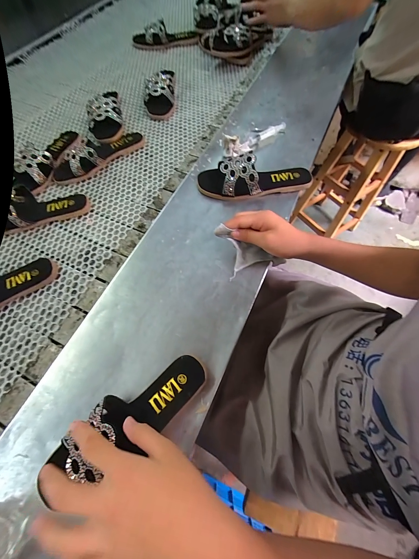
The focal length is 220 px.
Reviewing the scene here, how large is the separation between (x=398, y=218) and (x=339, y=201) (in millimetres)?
371

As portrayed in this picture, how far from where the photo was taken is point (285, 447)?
34.2 centimetres

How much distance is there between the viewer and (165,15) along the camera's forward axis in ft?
3.09

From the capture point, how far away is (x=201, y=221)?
0.46 m

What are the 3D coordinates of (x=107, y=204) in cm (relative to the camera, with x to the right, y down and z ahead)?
(-23.5, -17.3, 51.1)

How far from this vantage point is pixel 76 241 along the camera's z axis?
0.47 m

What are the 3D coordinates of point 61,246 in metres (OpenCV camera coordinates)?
(-0.310, -0.070, 0.466)

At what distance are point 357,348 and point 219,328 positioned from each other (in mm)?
226

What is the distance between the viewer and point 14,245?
0.47 meters

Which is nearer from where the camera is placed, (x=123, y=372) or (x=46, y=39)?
(x=123, y=372)

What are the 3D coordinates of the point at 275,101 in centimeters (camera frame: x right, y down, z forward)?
(17.6, -47.7, 59.6)

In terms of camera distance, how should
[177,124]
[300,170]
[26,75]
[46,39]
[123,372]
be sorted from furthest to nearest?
[46,39]
[26,75]
[177,124]
[300,170]
[123,372]

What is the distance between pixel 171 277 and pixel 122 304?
96 millimetres

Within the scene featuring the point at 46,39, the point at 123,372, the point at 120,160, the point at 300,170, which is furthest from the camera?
the point at 46,39

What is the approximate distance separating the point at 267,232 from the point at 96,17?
1.33m

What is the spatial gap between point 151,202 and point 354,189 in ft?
2.82

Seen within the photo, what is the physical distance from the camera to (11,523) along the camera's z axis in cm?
27.0

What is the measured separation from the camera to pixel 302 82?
0.62 metres

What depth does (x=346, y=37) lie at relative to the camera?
644 millimetres

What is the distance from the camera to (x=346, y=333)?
0.39 m

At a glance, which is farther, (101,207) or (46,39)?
(46,39)

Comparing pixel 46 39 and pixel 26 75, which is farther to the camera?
pixel 46 39

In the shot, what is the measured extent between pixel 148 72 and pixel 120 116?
30.4 cm
